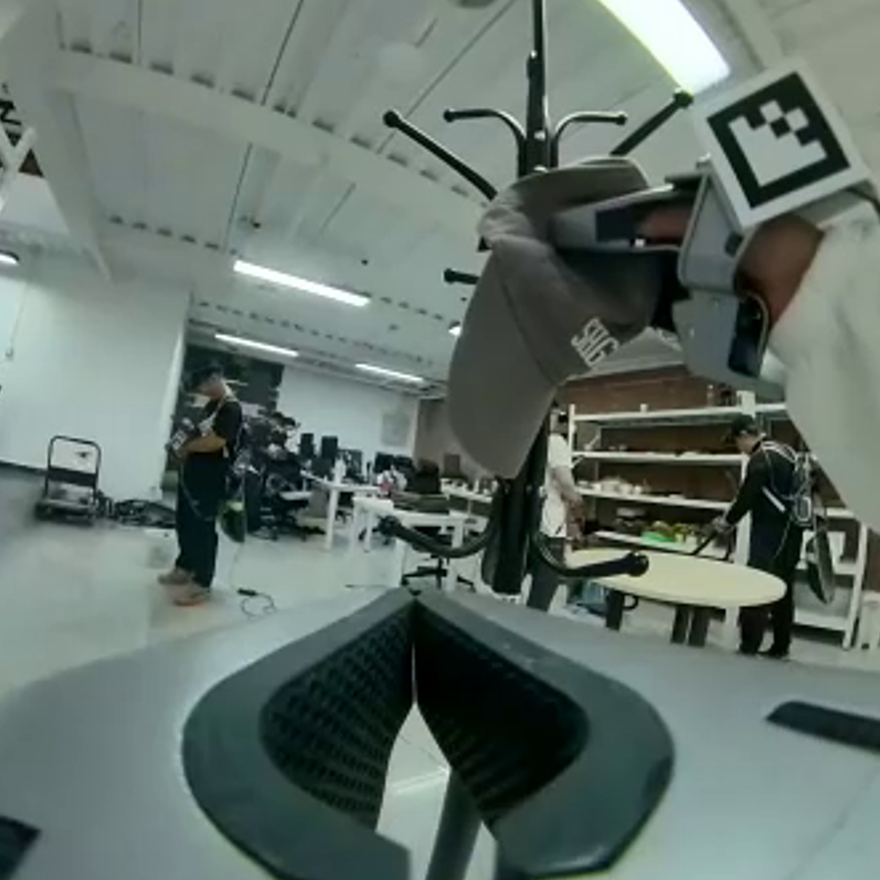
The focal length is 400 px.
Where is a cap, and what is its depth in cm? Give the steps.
Location: (546, 317)
Endpoints: (475, 299), (639, 333)
Apparent size = √((639 - 475)² + (333 - 299)²) = 167 px
Actual size ≈ 11.4 cm
Distance = focal length × actual size / apparent size = 400 × 11.4 / 167 = 27.3 cm
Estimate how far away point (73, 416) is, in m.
3.807
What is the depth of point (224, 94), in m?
1.733
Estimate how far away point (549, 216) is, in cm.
26.6
